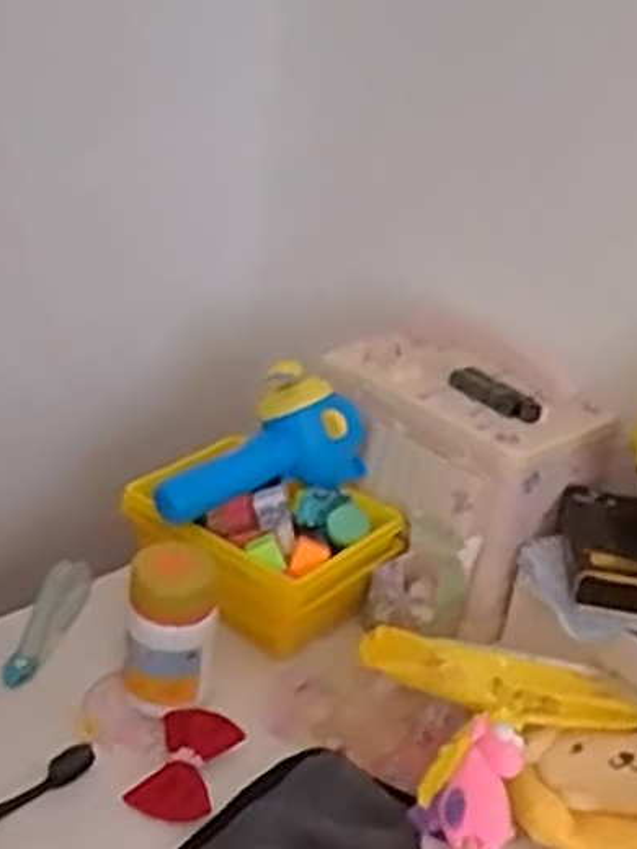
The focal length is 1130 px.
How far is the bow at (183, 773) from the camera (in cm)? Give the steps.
Edge pixels: (212, 710), (157, 820)
Actual size ≈ 6.6 cm
Size in the image = √((212 − 157)² + (820 − 710)²) = 123 px
Depth = focal length × actual size ÷ size in the image = 1130 × 6.6 ÷ 123 = 60.6 cm
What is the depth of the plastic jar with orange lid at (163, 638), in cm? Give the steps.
Edge pixels: (174, 541), (159, 714)
Actual size ≈ 9.8 cm
Size in the image = √((174 − 159)² + (714 − 541)²) = 174 px
Depth = focal length × actual size ÷ size in the image = 1130 × 9.8 ÷ 174 = 63.6 cm
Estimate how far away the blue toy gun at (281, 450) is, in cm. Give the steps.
Edge pixels: (318, 376), (172, 524)
Actual size ≈ 13.2 cm
Size in the image = √((318 − 172)² + (524 − 376)²) = 208 px
Depth = focal length × actual size ÷ size in the image = 1130 × 13.2 ÷ 208 = 71.7 cm
